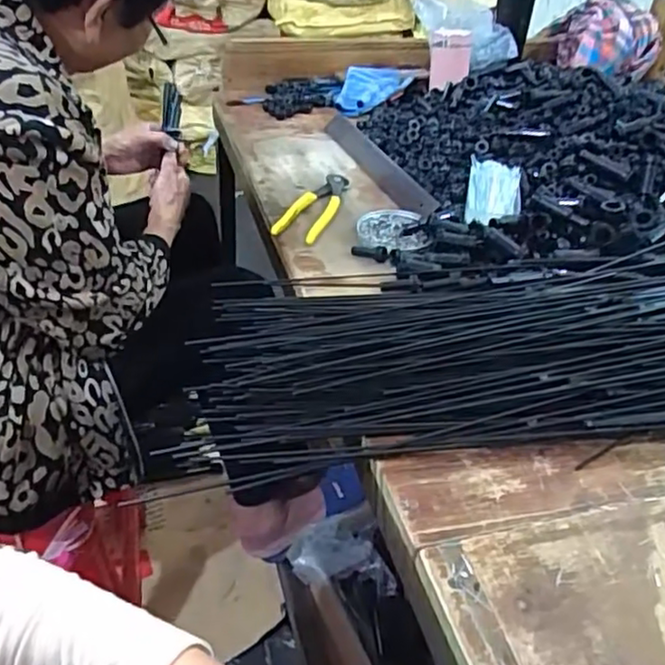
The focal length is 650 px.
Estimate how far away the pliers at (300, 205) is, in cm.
79.0
